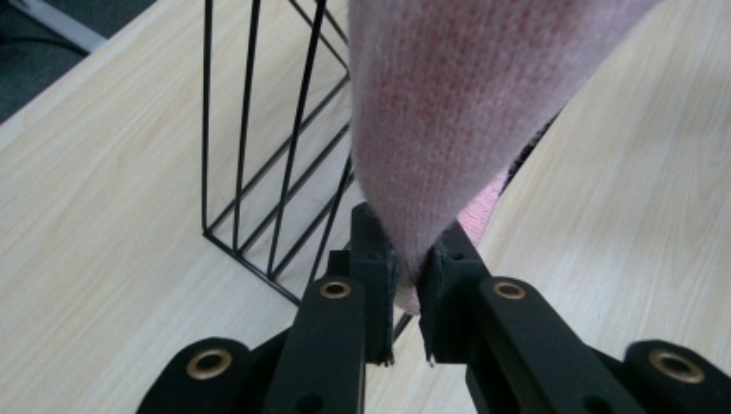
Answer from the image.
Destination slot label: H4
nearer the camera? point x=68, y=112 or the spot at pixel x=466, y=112 The spot at pixel x=466, y=112.
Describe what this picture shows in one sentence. A black gripper holds a piece of pink knitted fabric above a light wood-look surface, next to a black wire frame.
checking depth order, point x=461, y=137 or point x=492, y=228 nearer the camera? Point x=461, y=137.
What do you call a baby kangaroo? A joey
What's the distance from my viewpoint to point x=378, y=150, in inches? 3.0 inches.
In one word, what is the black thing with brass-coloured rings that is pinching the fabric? Gripper
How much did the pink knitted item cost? The photo doesn't show what it cost.
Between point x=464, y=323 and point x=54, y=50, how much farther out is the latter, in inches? 46.3 inches.
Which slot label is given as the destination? Slot H4
